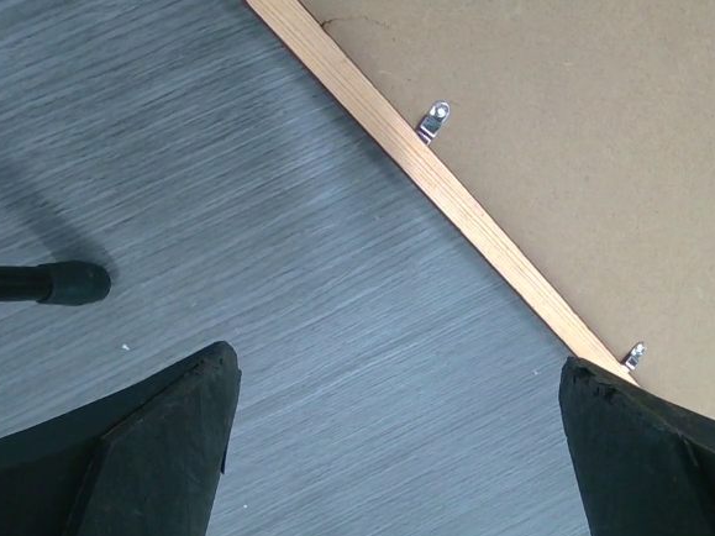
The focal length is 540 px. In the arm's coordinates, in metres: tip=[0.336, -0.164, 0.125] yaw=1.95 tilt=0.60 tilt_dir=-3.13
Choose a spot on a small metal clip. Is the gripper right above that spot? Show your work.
Small metal clip: at (435, 120)
Going straight down, the gripper lands at: (346, 263)
Offset right in the picture ≈ 0.042 m
Offset up in the picture ≈ 0.064 m
Picture right, in the arm's axes = (cos(yaw), sin(yaw)) = (cos(1.95), sin(1.95)) = (-0.370, 0.929)
Picture up, in the arm's axes = (-sin(yaw), cos(yaw)) = (-0.929, -0.370)
Move = offset right × picture right + offset up × picture up = 0.042 × (-0.370, 0.929) + 0.064 × (-0.929, -0.370) = (-0.075, 0.015) m
Target = tip + move = (0.336, -0.164) + (-0.075, 0.015) = (0.261, -0.149) m
Length of the move = √((-0.075)² + 0.015²) = 0.076 m
Lined up (within 0.02 m)? 0.076 ≥ 0.02, so no
